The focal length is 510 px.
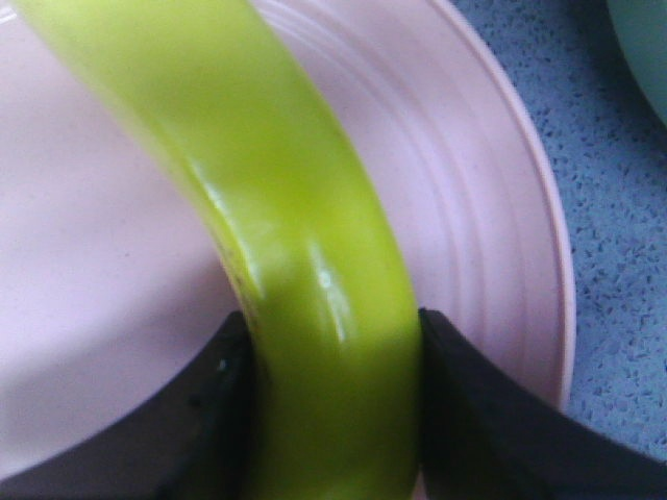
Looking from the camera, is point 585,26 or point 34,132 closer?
point 34,132

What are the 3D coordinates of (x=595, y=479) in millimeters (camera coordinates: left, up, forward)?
(-29, -28, 58)

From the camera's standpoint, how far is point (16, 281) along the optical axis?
123 millimetres

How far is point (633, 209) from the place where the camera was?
166 millimetres

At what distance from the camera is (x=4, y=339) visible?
120 mm

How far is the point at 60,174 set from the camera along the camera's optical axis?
0.128 m

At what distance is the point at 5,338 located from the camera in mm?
120

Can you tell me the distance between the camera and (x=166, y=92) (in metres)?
0.093

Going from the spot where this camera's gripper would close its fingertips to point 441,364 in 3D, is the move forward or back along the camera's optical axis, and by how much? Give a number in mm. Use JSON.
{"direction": "back", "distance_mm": 25}

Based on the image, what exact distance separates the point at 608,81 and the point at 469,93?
0.214ft

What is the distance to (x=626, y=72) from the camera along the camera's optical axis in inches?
6.83

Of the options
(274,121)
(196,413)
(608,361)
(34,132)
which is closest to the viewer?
(196,413)

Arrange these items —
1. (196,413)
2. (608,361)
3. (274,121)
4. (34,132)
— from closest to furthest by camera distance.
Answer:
(196,413) < (274,121) < (34,132) < (608,361)

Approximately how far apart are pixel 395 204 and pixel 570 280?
49mm

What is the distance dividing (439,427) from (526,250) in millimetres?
80

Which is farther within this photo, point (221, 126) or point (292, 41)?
point (292, 41)

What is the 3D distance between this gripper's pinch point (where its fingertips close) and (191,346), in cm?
3.8

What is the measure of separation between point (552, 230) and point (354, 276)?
68 mm

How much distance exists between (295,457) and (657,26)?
0.129 metres

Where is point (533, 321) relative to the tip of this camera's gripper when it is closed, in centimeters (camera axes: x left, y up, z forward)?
(-5.1, 0.9, 1.6)

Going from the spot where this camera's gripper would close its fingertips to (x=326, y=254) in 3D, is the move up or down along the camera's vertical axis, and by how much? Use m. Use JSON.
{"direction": "up", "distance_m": 0.028}

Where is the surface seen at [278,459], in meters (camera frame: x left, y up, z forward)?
(0.006, -0.026, 0.059)

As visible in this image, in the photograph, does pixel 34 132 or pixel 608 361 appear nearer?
pixel 34 132

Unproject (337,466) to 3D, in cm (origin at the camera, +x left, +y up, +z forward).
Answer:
(-0.1, -4.1, 8.9)

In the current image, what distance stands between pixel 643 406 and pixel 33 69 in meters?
0.194

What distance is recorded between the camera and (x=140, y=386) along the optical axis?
125 millimetres

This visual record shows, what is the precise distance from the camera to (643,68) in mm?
140
